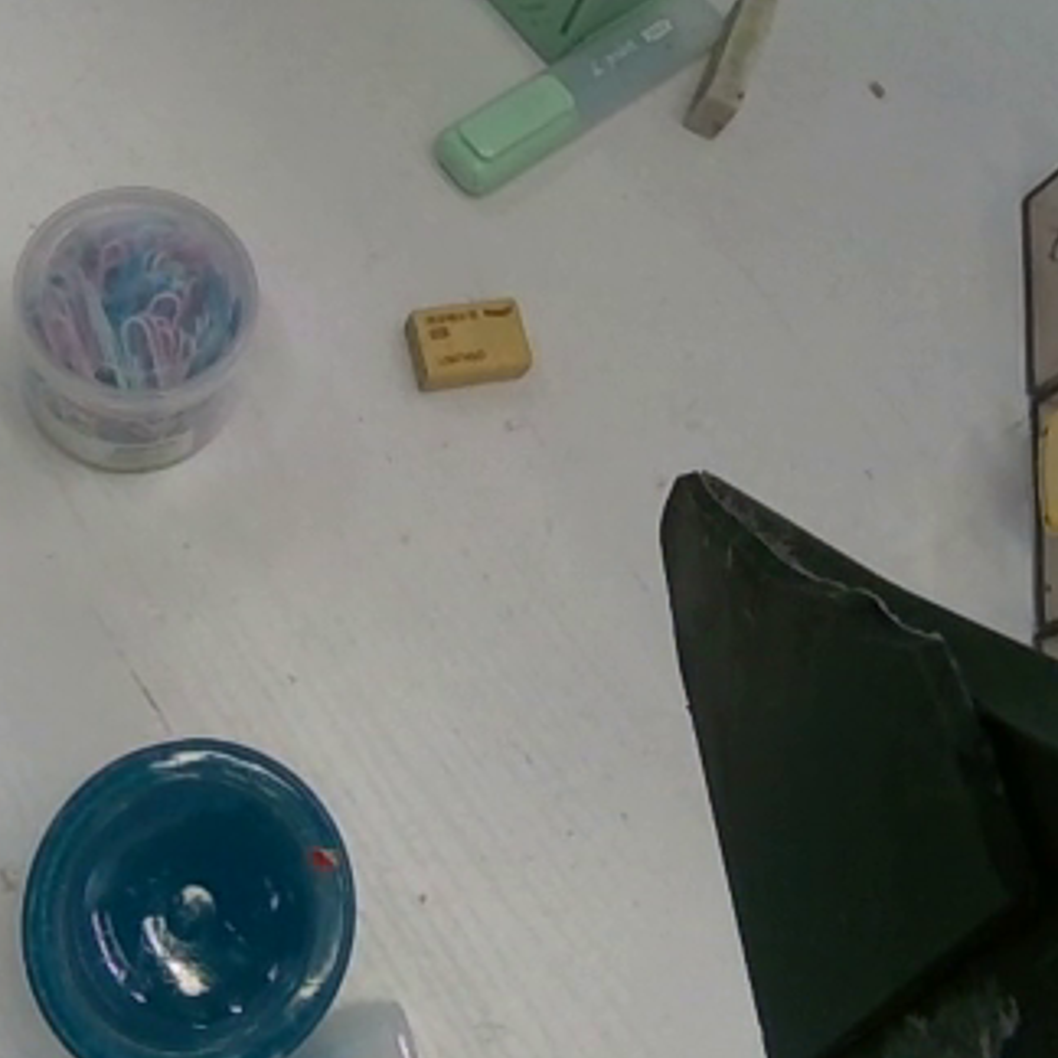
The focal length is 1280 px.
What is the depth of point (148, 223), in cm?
32.6
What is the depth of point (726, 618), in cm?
12.8
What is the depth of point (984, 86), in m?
0.465
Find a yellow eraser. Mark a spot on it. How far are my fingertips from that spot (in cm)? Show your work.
Where the fingertips would meet: pixel (312, 504), depth ≈ 14.9 cm
Yellow eraser: pixel (465, 344), depth ≈ 36.9 cm
Forward = object depth − fingertip depth = 36.9 − 14.9 = 22.0 cm
Right of the fingertips ≈ 3.5 cm
Down from the fingertips ≈ -2.2 cm
Distance = √(forward² + right² + down²) = √(22.0² + 3.5² + (-2.2)²) = 22.4 cm
